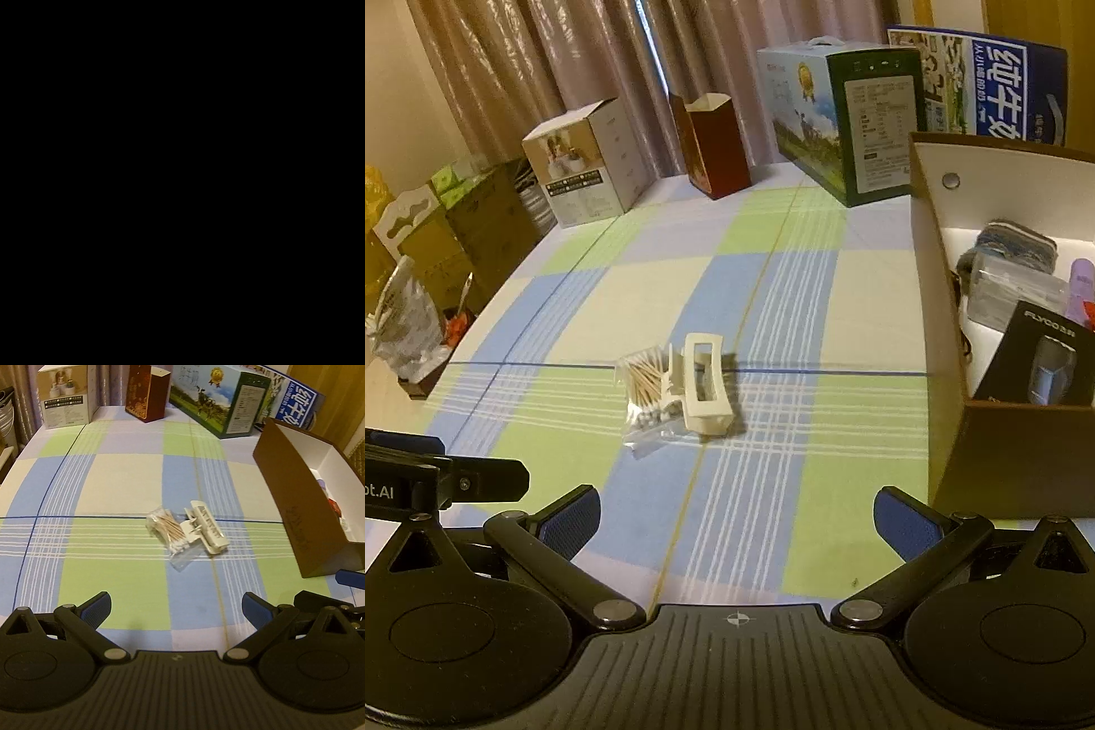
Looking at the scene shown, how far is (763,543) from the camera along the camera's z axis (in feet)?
0.80

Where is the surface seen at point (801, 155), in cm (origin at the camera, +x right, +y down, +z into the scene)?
(10.6, -32.0, 58.0)

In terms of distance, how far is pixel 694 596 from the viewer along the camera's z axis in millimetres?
228

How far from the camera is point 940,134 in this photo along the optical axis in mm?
338

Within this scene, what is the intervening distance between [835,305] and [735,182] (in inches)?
12.38

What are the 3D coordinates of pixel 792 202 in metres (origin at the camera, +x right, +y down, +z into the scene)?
(0.083, -0.220, 0.535)

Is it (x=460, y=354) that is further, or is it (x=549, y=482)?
(x=460, y=354)

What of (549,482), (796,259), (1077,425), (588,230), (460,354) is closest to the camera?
(1077,425)

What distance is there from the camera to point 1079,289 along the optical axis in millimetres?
280

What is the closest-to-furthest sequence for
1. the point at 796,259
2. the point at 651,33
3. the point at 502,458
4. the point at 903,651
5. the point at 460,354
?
the point at 903,651 < the point at 502,458 < the point at 796,259 < the point at 460,354 < the point at 651,33

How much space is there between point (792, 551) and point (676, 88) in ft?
4.83

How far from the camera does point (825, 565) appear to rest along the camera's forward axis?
224mm

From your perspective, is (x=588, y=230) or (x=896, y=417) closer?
(x=896, y=417)

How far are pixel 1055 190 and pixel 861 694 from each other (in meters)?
0.50

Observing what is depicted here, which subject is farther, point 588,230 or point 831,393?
point 588,230

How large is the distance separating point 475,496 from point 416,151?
197.4cm

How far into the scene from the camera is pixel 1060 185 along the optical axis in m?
0.32

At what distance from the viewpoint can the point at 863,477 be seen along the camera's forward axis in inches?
10.17

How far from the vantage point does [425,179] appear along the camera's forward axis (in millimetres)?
1359

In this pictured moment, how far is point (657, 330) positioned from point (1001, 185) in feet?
1.31

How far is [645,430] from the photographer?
329mm

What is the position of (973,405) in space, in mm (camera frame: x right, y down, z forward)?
(94, 15, 144)

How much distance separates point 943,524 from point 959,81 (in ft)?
1.89
